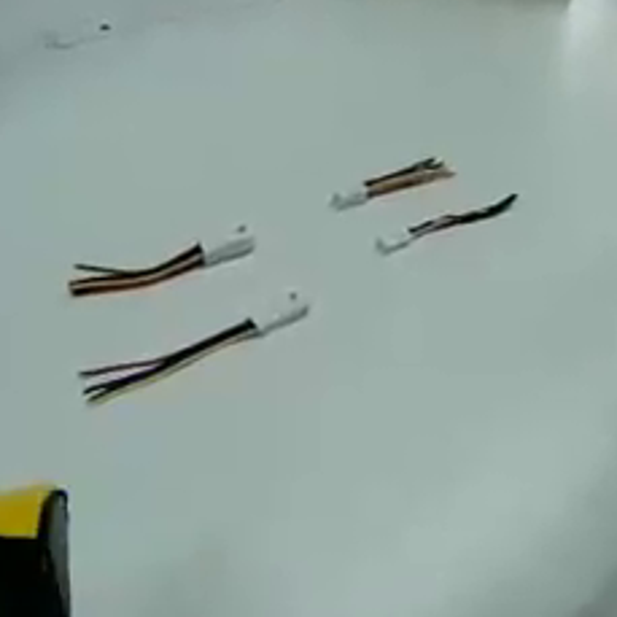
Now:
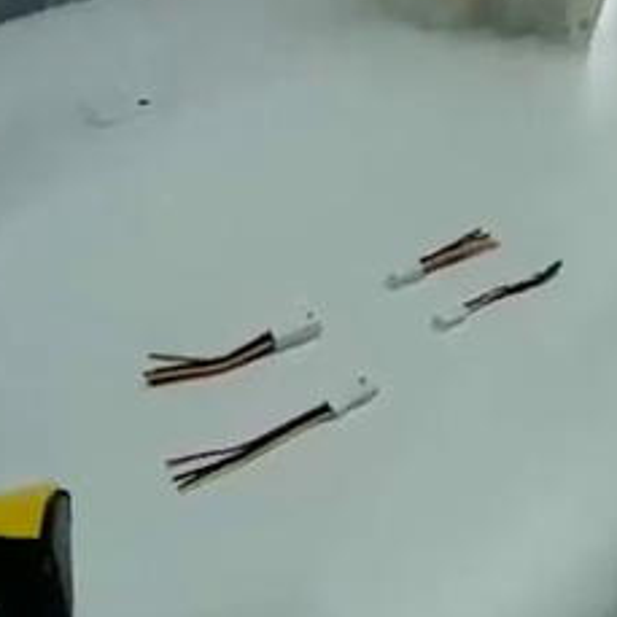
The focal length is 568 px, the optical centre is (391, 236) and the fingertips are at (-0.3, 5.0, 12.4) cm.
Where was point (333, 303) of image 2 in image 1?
[270, 220]
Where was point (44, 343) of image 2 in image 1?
out of view
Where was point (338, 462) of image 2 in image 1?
[259, 380]
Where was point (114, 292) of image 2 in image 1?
[51, 206]
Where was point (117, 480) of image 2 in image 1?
[33, 393]
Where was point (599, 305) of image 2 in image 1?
[557, 246]
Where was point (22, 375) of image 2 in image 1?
out of view
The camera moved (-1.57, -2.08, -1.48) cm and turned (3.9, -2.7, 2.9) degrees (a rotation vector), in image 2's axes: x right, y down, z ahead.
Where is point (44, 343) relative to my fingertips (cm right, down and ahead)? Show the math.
In image 1: out of view, so can't triangulate
Depth by eye ≈ 25.8 cm
Right of the camera ≈ -18.5 cm
Down from the camera ≈ 5.7 cm
Offset = (right, down, depth) - fingertips = (-18.5, 5.7, 25.8) - (-0.3, 5.0, 12.4) = (-18.2, 0.7, 13.4) cm
If I closed now, would that point be between the fingertips? no
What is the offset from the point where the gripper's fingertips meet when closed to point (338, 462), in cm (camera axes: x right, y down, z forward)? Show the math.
In image 1: (259, 380)
Lens distortion: large, but it has little effect on this depth
Corrected for the turn = (259, 380) rotated by (-3.9, 2.7, -2.9) degrees = (293, 426)
Disparity in x = 293 - 338 = -45 px
Pixels from centre = 293 - 391 = -98 px
Depth = (focal length * move right - pixels from centre * move ahead) / disparity = (568 * (-1.57) - (-98) * (-1.48)) / (-45) = (-891.76 - 145.04) / (-45) = -1036.8 / (-45) = 23.0 cm
Right of the camera ≈ -2.3 cm
Down from the camera ≈ 9.7 cm
Offset = (right, down, depth) - fingertips = (-2.3, 9.7, 23.0) - (-0.3, 5.0, 12.4) = (-2.0, 4.7, 10.6) cm
If I closed now, would that point be between the fingertips? no
